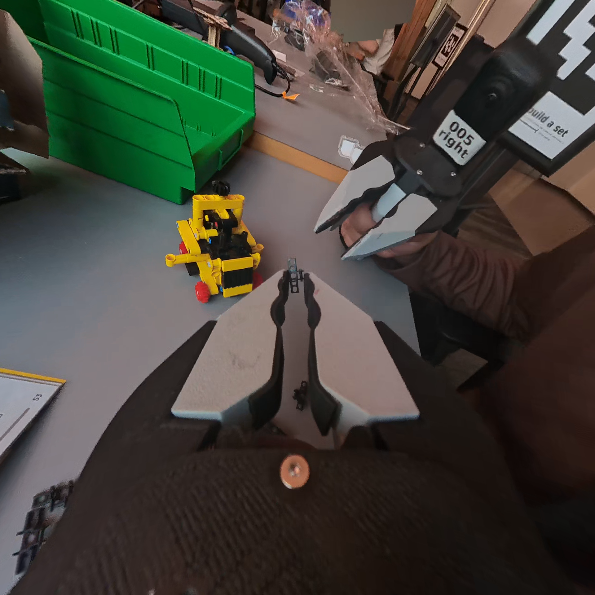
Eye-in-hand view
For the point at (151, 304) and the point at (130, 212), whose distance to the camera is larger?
the point at (130, 212)
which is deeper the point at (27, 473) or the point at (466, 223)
the point at (466, 223)
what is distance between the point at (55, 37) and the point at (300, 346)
52.3 centimetres
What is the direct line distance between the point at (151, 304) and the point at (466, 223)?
310.3 centimetres
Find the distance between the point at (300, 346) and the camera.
21.6 centimetres
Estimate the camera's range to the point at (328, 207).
18.7 centimetres
